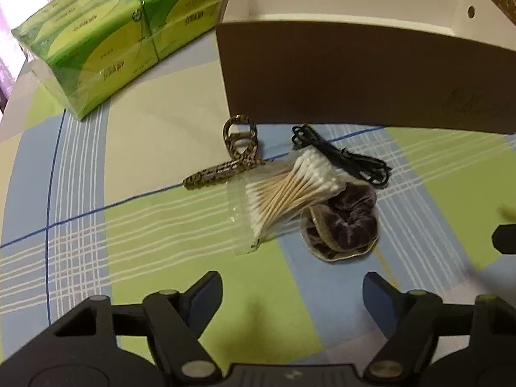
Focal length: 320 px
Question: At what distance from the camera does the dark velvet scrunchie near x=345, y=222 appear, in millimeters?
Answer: Looks like 227 millimeters.

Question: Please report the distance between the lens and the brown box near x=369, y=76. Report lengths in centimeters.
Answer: Depth: 26.2 centimeters.

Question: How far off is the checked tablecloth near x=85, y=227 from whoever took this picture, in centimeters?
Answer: Roughly 25.3 centimeters.

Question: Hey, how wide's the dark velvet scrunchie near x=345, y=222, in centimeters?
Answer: Maybe 5.8 centimeters.

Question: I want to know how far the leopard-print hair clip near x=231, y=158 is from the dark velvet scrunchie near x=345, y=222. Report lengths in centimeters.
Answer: That's roughly 11.7 centimeters.

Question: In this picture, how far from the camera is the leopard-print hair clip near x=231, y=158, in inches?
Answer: Somewhere near 10.9 inches.

